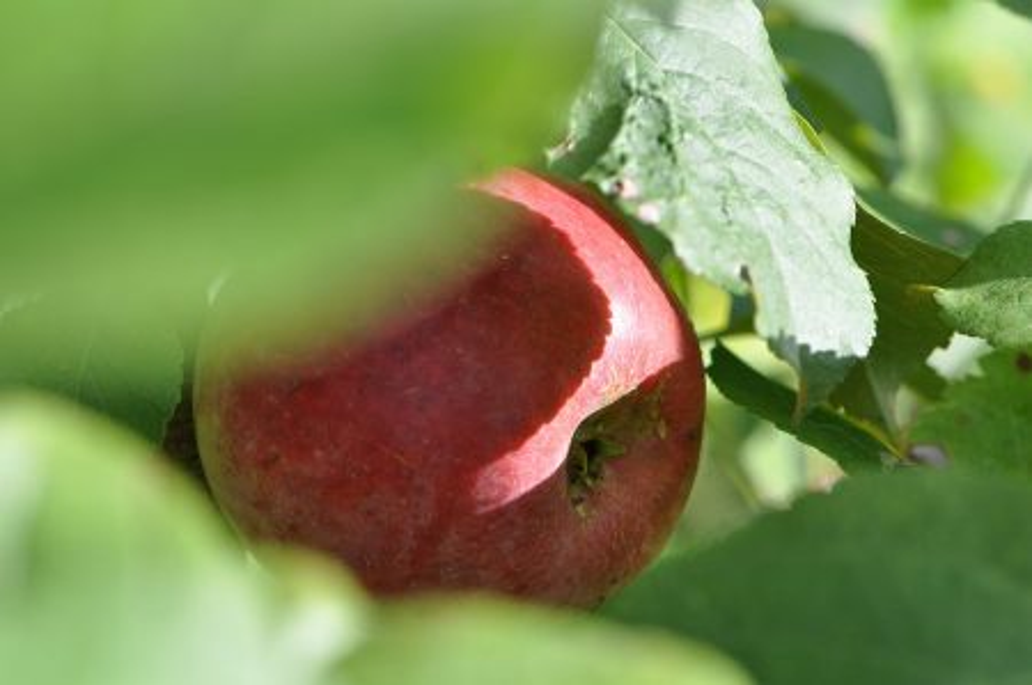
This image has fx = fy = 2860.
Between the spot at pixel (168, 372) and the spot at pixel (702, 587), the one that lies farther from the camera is the spot at pixel (168, 372).
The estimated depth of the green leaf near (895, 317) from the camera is 17.8 inches.
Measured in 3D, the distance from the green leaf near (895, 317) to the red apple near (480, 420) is 3.2 inches.
